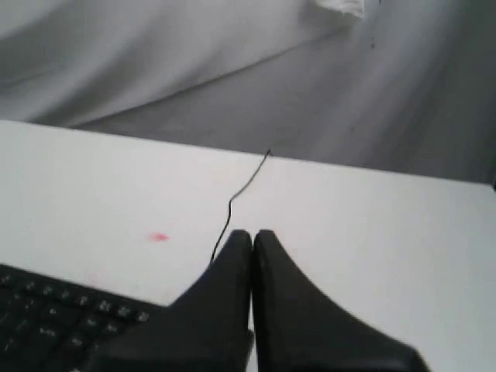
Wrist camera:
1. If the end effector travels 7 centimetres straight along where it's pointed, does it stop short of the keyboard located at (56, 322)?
yes
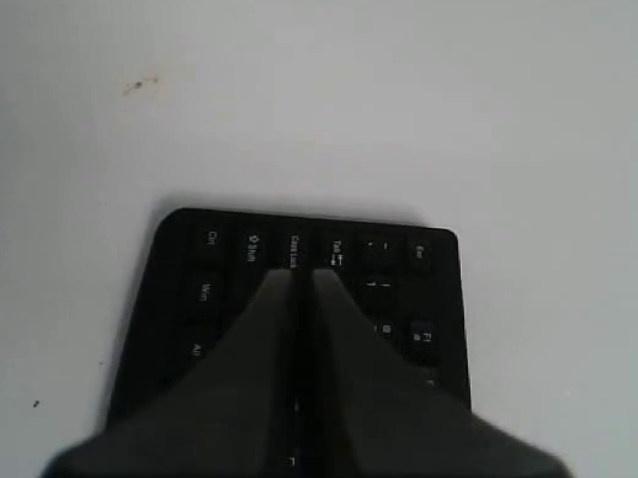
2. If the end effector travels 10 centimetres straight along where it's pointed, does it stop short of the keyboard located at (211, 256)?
yes
